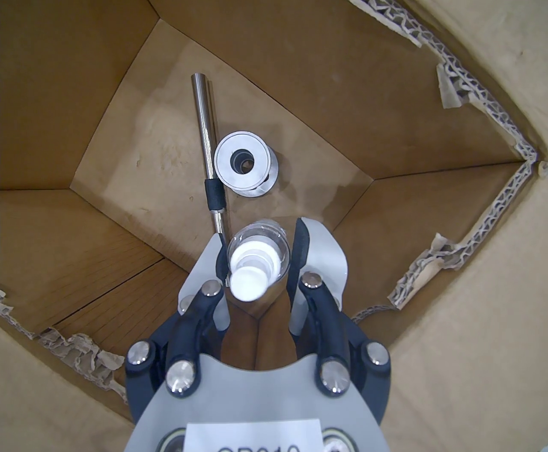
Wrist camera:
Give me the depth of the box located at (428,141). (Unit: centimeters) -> Depth: 11.9 cm.
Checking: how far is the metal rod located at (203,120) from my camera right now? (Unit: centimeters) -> Roughly 21.6 cm from the viewpoint.
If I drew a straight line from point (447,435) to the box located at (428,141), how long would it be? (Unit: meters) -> The distance is about 0.174 m.
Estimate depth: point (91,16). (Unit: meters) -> It's about 0.150 m away.
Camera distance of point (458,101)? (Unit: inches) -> Roughly 3.1 in.
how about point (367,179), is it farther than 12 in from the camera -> no
